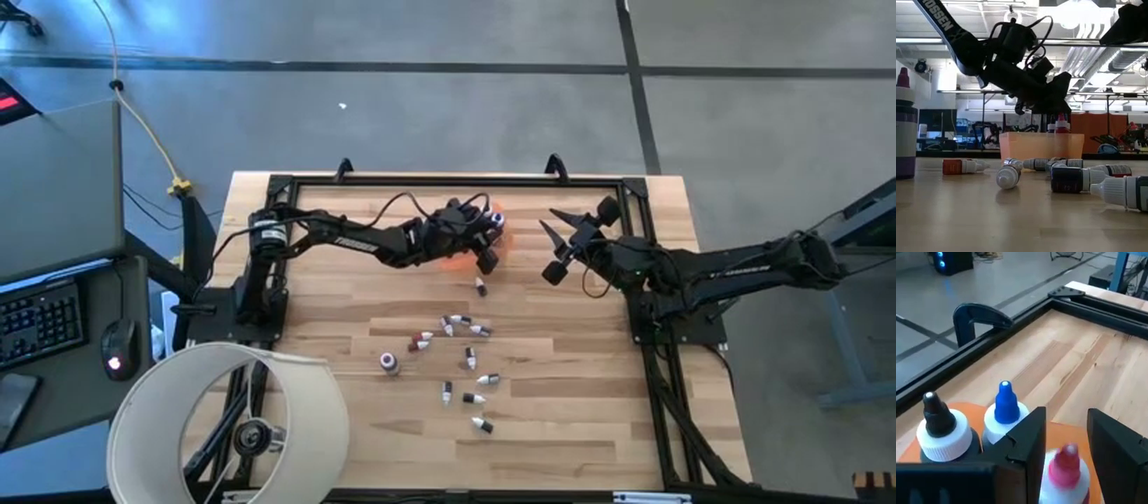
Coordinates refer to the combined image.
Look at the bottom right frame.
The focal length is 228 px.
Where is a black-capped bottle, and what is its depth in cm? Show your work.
Location: (939, 430)
Endpoints: (918, 428), (969, 425)
Size in pixels = √((969 - 918)² + (428 - 425)²) = 51 px
Real size ≈ 3.0 cm
Distance = focal length × real size / size in pixels = 228 × 3.0 / 51 = 13.4 cm
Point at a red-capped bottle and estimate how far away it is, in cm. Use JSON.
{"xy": [1065, 466], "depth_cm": 10.5}
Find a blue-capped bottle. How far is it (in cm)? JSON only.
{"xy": [1005, 409], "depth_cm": 12.9}
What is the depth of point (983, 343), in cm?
35.0
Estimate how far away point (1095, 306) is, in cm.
50.2
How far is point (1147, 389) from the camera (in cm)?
31.9
